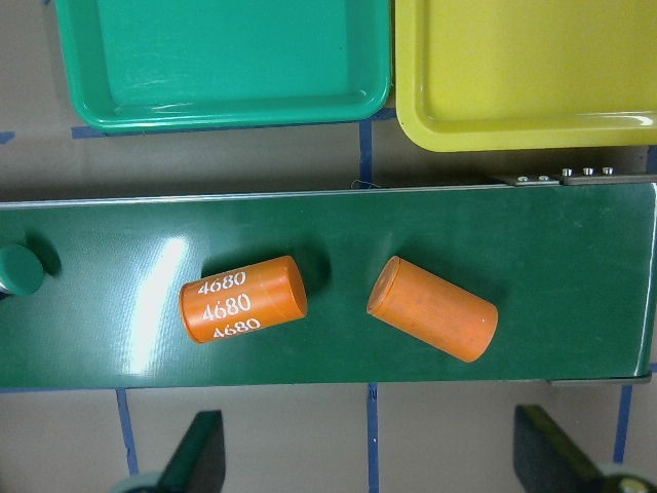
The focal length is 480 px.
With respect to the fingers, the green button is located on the left.
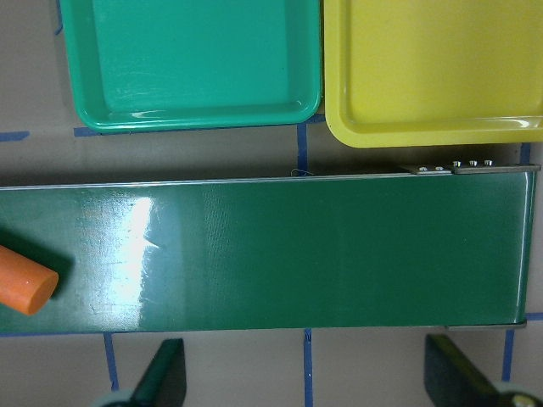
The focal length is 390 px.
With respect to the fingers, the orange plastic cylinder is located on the left.
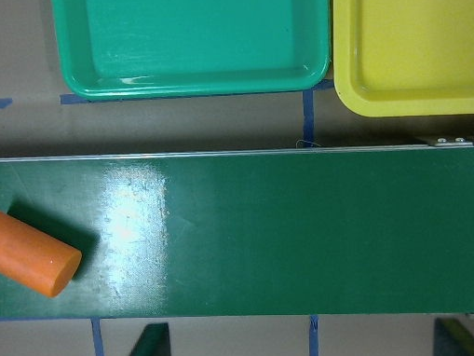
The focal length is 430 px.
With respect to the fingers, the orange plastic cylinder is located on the left.
